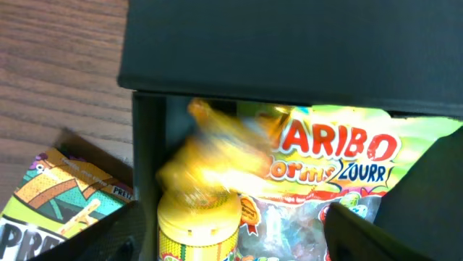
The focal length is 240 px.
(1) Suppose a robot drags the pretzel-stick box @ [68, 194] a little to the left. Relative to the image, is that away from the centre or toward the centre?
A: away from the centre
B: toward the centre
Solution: A
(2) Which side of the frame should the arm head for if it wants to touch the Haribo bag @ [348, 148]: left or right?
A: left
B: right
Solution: B
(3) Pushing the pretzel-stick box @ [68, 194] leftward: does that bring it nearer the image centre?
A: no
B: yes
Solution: A
